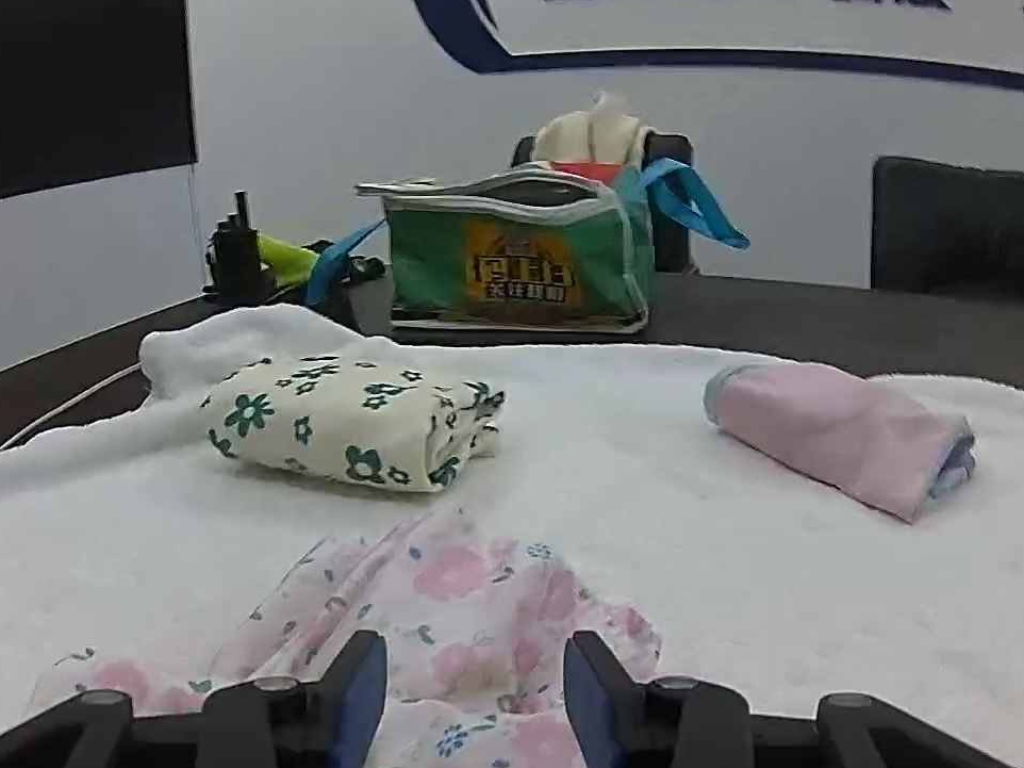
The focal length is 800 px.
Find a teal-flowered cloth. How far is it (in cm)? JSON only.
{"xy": [374, 424], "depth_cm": 43.2}
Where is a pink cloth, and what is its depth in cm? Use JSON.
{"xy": [864, 439], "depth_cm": 42.1}
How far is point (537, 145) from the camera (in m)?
1.912
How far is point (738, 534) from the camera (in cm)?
38.7
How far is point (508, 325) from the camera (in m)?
0.804
